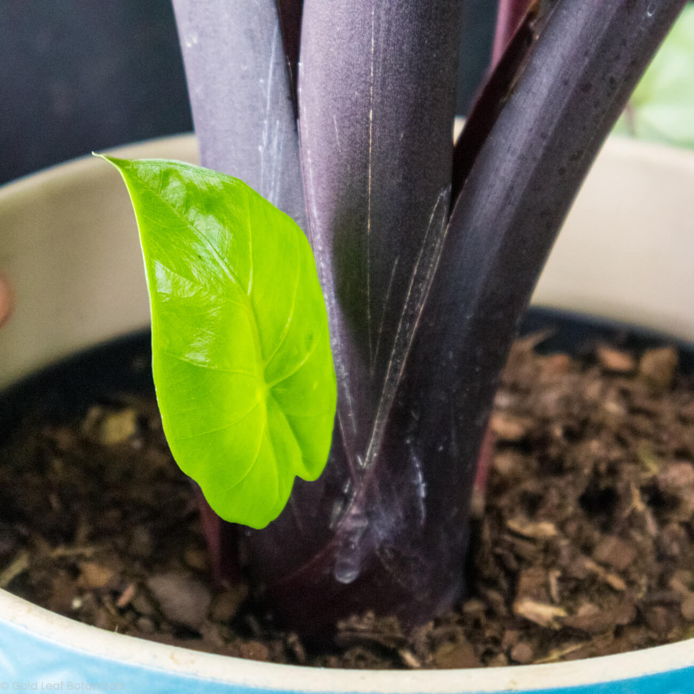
the alocasia dark star at [235, 337] distance to camera:
25 centimeters
the surface at [235, 276] depth:
25 centimeters
estimated depth of the surface at [354, 199]:
28 centimeters
